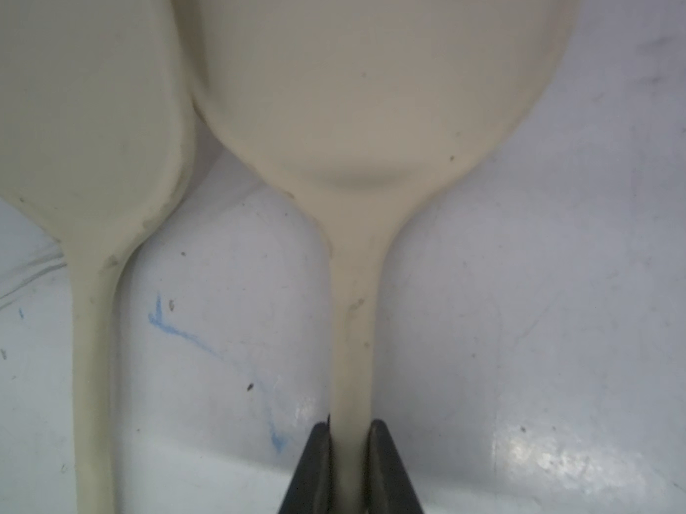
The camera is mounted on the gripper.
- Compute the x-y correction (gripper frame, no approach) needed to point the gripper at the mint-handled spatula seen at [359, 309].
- Right by 0.6 centimeters, then up by 3.4 centimeters
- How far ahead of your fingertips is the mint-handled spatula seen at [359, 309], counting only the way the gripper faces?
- 0.9 centimeters
